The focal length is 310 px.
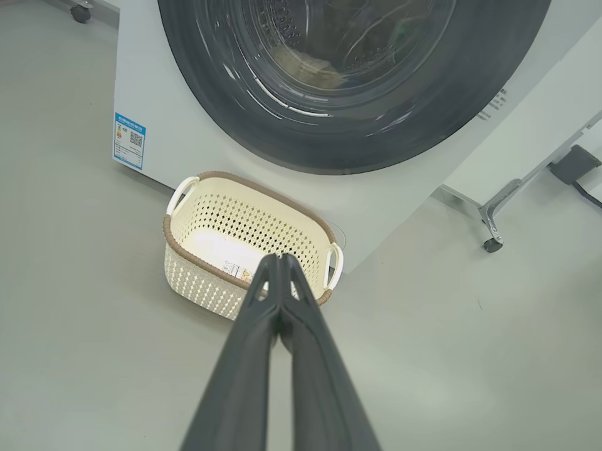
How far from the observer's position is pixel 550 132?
1066 mm

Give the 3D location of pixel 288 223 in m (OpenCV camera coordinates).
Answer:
(-0.025, -0.002, 0.621)

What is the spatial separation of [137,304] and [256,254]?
0.253m

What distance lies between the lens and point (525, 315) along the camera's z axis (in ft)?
3.262

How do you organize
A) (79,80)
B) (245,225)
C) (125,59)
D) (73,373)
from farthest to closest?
(79,80) → (245,225) → (125,59) → (73,373)

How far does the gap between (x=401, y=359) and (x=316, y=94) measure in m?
0.543

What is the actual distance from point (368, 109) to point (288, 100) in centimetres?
12.2

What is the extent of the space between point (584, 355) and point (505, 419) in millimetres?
546

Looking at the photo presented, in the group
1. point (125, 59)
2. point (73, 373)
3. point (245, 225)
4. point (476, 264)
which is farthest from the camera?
point (476, 264)

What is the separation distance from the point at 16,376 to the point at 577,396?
1.219 m

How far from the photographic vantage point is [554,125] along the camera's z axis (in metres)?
1.048

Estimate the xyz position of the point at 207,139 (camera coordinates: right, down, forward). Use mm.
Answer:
(-171, -156, 547)

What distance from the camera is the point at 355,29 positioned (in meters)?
0.432

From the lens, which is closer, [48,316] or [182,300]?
[48,316]

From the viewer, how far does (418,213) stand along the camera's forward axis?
3.745ft

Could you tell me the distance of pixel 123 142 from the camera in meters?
0.587

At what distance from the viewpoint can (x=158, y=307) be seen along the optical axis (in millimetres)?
487

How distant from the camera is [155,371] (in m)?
0.426

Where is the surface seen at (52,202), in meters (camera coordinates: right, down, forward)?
(-0.460, -0.042, 0.525)

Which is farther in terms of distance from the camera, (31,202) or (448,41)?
(31,202)

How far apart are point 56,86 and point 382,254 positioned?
0.993 meters

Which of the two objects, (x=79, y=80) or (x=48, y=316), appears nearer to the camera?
(x=48, y=316)

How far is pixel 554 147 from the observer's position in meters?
1.095
